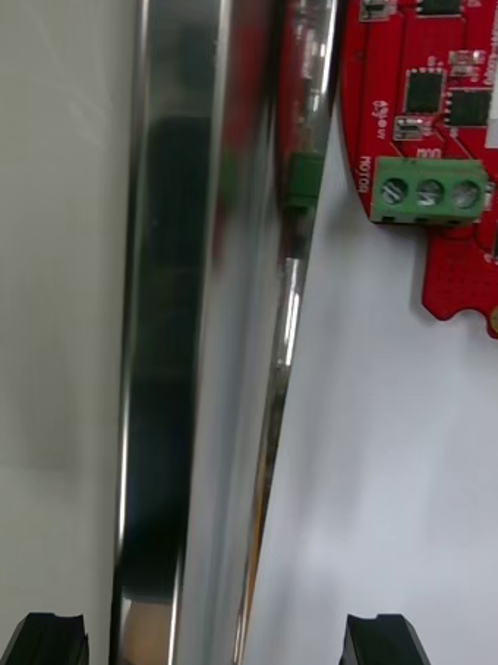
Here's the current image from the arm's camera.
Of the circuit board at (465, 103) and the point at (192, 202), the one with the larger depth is the circuit board at (465, 103).
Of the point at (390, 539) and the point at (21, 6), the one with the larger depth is the point at (390, 539).
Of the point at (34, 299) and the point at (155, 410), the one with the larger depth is the point at (34, 299).
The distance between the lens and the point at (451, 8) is 9.0 cm.
